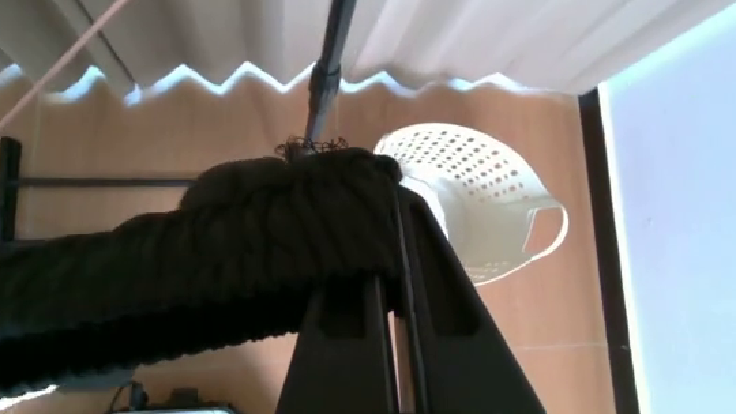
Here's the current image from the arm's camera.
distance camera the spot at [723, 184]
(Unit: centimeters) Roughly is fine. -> Roughly 107cm from the viewpoint.
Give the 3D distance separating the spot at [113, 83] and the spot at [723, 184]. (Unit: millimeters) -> Straight line: 1519mm.
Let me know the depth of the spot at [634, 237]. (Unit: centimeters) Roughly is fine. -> Estimated at 132cm.
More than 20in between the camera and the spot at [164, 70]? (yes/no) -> yes
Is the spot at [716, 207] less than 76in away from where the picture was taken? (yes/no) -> yes
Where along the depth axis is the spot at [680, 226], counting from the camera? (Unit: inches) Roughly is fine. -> Its depth is about 46in.
